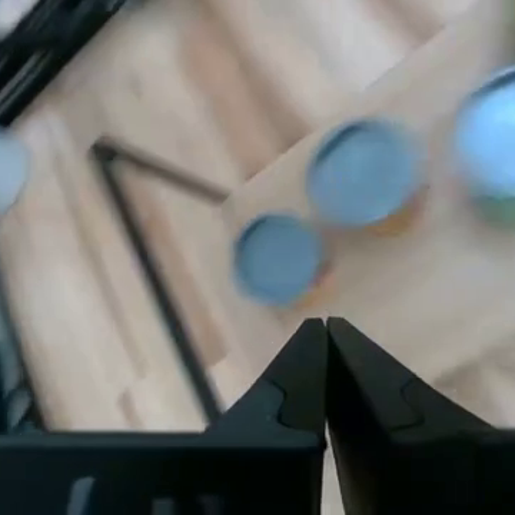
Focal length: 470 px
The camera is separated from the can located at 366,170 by 275 millimetres.
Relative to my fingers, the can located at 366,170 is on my right.
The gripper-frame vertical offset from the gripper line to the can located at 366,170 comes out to 9 millimetres up.
